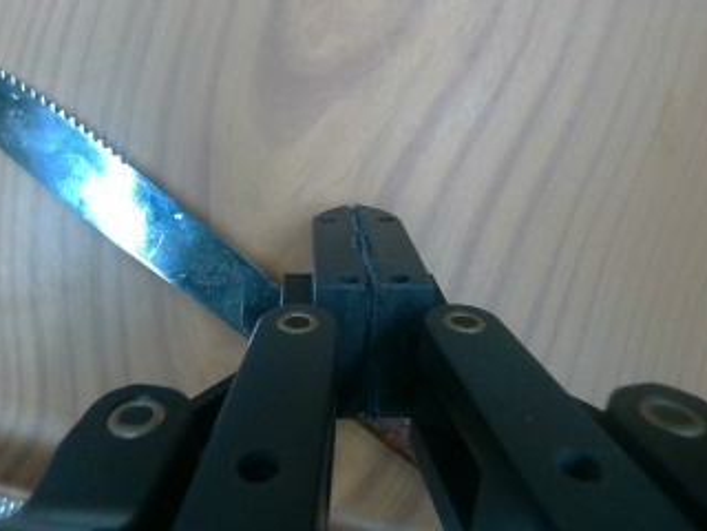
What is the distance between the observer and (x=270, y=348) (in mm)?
68

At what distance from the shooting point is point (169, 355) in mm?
105

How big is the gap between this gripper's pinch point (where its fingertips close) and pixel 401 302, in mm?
34

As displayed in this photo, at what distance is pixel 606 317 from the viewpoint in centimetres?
11.9

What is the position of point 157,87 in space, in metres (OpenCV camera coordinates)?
(-0.042, -0.038, 0.100)

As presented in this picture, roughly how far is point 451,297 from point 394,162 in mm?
34

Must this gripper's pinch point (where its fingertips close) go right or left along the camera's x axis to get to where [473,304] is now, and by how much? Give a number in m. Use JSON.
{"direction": "right", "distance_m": 0.026}

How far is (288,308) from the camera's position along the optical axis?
0.256ft

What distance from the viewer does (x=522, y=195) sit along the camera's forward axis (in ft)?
0.371

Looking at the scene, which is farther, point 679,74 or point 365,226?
point 679,74

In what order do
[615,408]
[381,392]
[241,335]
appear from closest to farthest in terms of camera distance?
[615,408], [381,392], [241,335]

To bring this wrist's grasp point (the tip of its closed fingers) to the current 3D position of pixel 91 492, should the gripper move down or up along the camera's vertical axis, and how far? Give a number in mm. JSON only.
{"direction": "down", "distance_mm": 17}

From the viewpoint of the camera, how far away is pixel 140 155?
0.100 meters

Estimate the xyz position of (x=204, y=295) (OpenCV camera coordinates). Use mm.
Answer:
(-33, 7, 103)

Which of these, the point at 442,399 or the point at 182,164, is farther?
the point at 182,164

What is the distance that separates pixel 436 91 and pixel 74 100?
7.9cm

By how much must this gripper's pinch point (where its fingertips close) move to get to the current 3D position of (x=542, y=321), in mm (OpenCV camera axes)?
(43, 7, 4)

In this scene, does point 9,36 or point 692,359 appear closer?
point 9,36

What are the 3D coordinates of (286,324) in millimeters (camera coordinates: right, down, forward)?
(-11, 9, 75)

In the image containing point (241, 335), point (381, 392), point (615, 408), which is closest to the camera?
point (615, 408)

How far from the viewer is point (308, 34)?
103mm

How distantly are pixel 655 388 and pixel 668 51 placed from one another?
3.43 inches

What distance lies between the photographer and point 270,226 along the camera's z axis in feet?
0.347

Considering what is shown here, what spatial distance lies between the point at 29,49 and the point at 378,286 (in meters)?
0.089

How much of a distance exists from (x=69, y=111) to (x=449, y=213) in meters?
0.086

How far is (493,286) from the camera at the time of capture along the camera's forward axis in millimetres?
114

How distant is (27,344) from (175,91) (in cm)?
6.5
